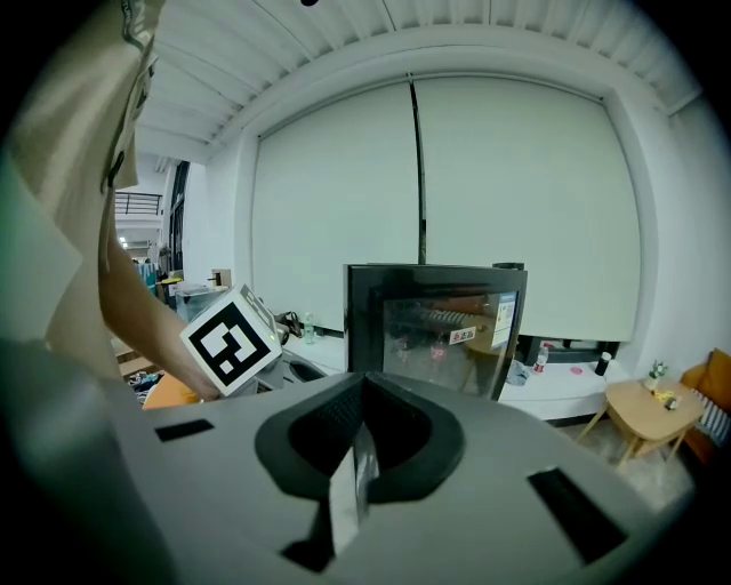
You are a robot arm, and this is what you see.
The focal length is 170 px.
[request] Tell me the distance from the viewpoint to the surface at (256,155). Answer in metres. Leave out the unit.
[reply] 1.482
[request] What's the depth of the surface at (505,246) in this frame in metres? Leave out the unit.
[reply] 0.835
[request] Taking the surface at (249,385) as the reference, how far behind it is the surface at (241,280) in depth in metres? Leave out the unit.
[reply] 1.469
[request] Depth to the surface at (474,249), please. Answer in metres. Leave out the unit.
[reply] 0.921
[request] Of the surface at (215,329) and the surface at (362,179), which sits deeper in the scene?
[reply] surface at (362,179)
[request] I'd like to know the distance between the surface at (215,329) and the surface at (241,280). Answer in metres. Leave out the unit.
[reply] 1.898
